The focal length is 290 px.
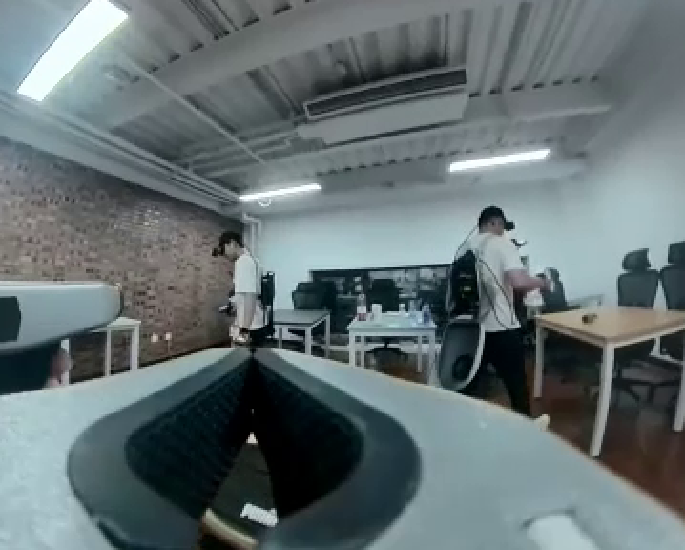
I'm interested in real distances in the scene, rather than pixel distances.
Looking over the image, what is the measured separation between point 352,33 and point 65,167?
2973mm

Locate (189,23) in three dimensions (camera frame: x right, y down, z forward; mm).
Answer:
(-997, -1776, 1344)

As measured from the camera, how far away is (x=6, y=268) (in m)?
1.450

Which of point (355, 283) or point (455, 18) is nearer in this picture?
point (455, 18)

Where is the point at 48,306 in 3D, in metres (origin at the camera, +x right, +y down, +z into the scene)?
(-0.142, 0.026, 0.099)

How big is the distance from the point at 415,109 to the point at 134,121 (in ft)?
9.772

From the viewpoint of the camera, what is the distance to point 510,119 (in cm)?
283.0

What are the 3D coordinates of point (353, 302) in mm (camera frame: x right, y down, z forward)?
(203, 486, 5285)

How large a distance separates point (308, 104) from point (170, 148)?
2.094 meters

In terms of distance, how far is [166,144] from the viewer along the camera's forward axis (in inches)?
114.35

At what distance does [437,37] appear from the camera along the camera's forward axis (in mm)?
1914

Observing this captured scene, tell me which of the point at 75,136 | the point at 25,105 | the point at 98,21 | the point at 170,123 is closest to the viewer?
the point at 98,21

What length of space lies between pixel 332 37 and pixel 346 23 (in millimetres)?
121

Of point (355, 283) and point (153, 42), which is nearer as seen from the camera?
point (153, 42)

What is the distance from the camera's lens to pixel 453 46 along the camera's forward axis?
2.042 meters

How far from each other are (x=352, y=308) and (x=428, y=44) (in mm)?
4159

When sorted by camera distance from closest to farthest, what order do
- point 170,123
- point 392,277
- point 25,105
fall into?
1. point 25,105
2. point 170,123
3. point 392,277

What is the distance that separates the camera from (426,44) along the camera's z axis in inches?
78.56

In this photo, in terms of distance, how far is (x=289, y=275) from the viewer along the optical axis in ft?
17.544

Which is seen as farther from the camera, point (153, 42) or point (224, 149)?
point (224, 149)

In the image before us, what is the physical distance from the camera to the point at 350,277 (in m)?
5.230

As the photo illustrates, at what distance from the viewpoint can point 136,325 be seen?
2.455 metres

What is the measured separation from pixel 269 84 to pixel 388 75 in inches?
45.08
